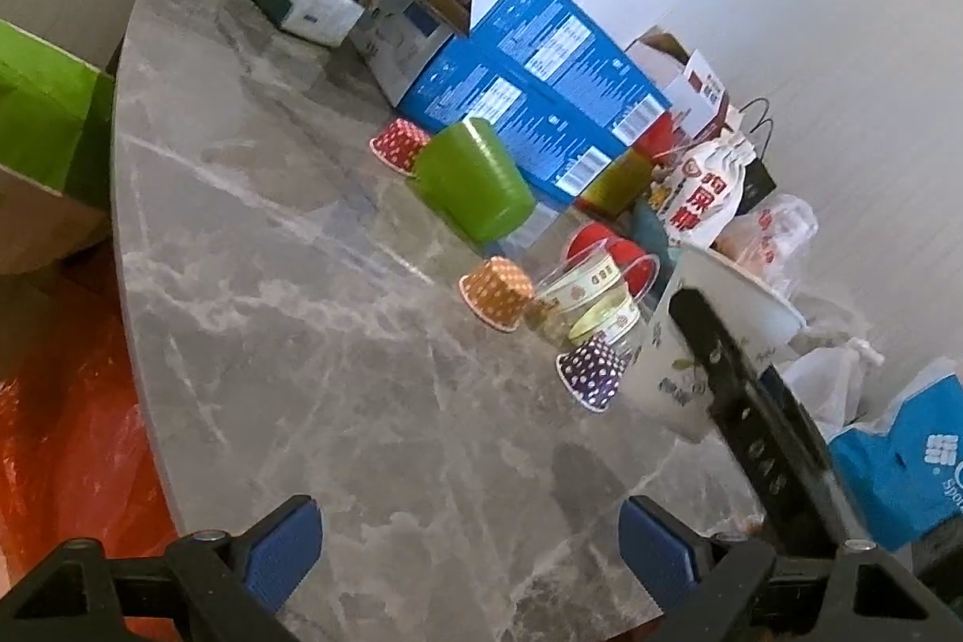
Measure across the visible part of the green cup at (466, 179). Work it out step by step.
Physical size ~ 9.6 cm
Edge pixels: (438, 132), (502, 237)
Size in pixels = sqrt((502 - 438)**2 + (237 - 132)**2) = 123 px
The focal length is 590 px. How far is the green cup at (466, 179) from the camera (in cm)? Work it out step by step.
Depth = focal length * physical size / size in pixels = 590 * 9.6 / 123 = 46.0 cm
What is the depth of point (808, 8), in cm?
92.6
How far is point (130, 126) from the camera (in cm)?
26.2
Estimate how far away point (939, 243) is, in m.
0.831
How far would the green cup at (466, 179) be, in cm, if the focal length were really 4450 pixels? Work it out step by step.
Depth = focal length * physical size / size in pixels = 4450 * 9.6 / 123 = 347.3 cm
